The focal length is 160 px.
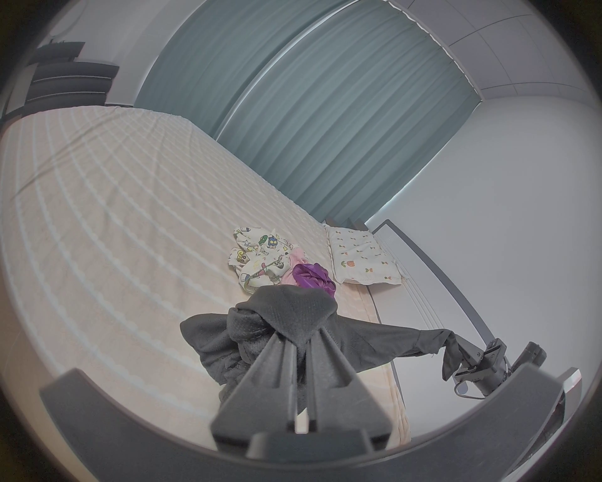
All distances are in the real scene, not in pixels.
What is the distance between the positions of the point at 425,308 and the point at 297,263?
0.681m

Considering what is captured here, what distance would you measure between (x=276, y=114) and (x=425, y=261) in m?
1.688

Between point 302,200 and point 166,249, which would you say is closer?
point 166,249

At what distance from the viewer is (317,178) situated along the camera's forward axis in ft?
5.102

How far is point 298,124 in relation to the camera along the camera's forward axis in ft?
4.333

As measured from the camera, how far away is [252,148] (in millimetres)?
1447

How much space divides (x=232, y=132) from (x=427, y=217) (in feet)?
6.201

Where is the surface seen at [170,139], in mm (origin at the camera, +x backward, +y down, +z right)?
(-656, -563, -720)

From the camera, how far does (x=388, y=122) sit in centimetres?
123.0

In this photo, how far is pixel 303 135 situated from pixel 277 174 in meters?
0.459

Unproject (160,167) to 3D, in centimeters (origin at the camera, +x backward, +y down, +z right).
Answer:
(-47.9, -28.6, -54.8)

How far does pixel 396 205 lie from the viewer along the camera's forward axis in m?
1.421

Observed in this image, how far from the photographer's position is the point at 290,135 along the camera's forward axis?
1377 millimetres

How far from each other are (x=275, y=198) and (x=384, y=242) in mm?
907

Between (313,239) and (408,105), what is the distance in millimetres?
1639

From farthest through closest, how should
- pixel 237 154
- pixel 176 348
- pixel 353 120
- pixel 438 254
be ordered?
pixel 237 154, pixel 353 120, pixel 438 254, pixel 176 348

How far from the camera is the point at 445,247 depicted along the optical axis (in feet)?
2.463

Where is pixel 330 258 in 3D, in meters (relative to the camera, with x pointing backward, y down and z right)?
(-1.011, 0.107, 0.185)

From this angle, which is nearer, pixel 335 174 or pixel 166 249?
pixel 166 249

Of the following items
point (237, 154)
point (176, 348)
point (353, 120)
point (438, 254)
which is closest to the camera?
point (176, 348)

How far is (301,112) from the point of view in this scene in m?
1.265

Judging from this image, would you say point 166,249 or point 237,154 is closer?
point 166,249

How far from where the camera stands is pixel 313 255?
87.9cm
